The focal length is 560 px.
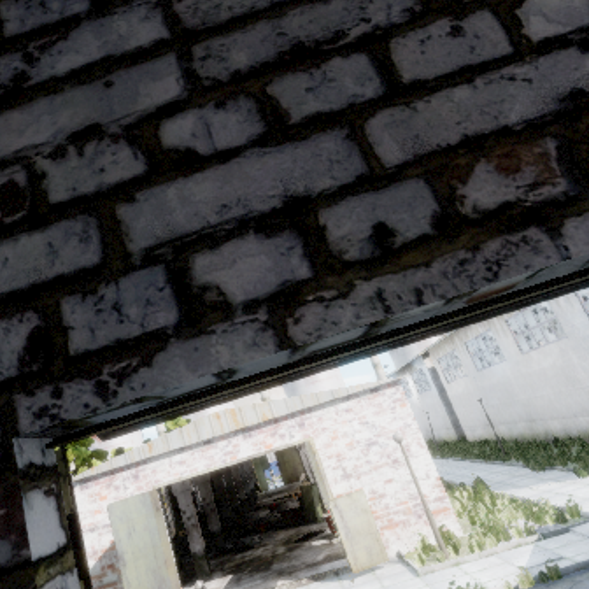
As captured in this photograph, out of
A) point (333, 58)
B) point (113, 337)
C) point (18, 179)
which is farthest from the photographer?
point (333, 58)

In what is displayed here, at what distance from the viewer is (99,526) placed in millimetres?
18991

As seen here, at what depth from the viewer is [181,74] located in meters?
1.89

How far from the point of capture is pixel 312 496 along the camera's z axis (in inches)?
1185

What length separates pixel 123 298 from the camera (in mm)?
1690

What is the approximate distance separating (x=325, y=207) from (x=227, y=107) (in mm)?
492

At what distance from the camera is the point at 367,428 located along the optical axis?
20.0 m

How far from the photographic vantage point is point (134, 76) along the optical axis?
1.89 meters

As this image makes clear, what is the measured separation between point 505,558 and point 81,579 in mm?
16157

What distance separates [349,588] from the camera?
55.5 ft

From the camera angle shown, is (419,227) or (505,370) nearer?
(419,227)

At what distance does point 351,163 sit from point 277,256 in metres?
0.39

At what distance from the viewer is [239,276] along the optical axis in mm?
1714

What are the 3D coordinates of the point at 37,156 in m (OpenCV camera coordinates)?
(-0.90, -0.48, 1.81)

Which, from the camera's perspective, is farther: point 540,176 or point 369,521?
point 369,521

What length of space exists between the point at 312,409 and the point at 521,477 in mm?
11873

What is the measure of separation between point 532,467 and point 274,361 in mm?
28409

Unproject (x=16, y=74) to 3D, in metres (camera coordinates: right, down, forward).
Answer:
(-1.03, -0.82, 1.89)

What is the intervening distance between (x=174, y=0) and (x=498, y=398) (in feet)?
136

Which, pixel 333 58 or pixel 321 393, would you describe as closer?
pixel 333 58

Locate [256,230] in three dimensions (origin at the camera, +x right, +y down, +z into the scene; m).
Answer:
(-0.13, -0.20, 1.75)

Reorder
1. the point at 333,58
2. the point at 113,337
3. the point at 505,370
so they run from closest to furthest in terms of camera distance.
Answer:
the point at 113,337 < the point at 333,58 < the point at 505,370

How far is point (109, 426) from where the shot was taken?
1815 mm
